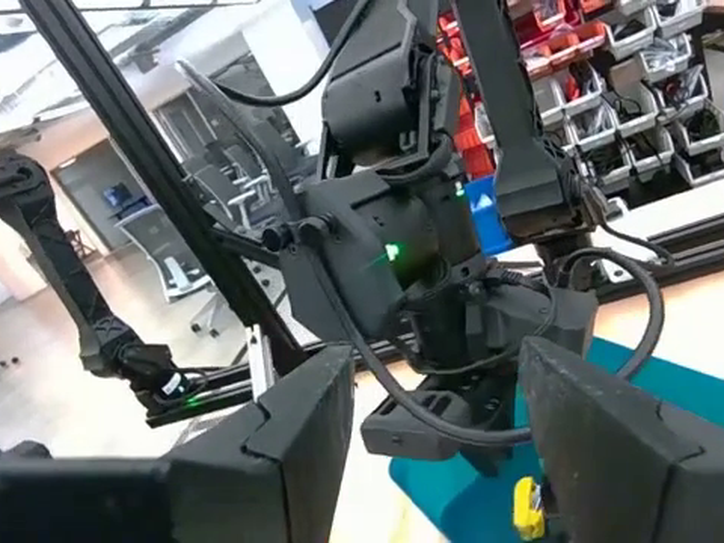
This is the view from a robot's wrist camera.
The distance between the lens and pixel (584,21) is 178 cm.
Pixel (38,85) is farther from the camera than pixel (115,429) by 147 cm.
Pixel (303,56) and pixel (275,329) differ in depth, and the closer of them is pixel (275,329).
The distance from pixel (584,21) to pixel (411,445) is 201 cm.
A string stretched from pixel (386,423) to pixel (115,429) would measure 303 cm.
From the lens, pixel (386,423) is about 25 cm away.
